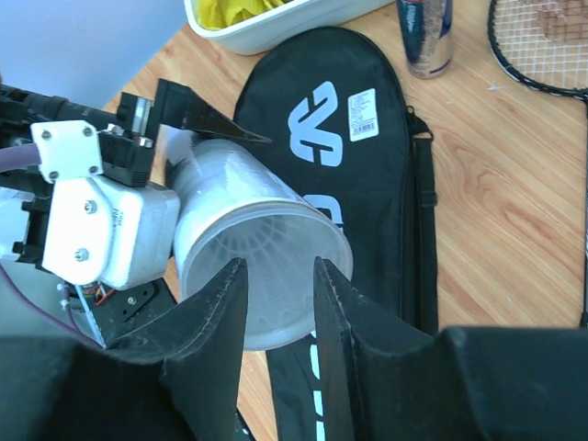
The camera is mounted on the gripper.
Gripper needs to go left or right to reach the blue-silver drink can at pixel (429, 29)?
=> Right.
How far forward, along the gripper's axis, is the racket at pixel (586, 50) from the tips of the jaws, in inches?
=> 12.1 inches.
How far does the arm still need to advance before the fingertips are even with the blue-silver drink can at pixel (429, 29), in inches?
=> 12.3 inches.
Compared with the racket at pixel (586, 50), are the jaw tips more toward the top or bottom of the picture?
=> Bottom.
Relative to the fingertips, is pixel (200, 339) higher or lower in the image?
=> Lower.
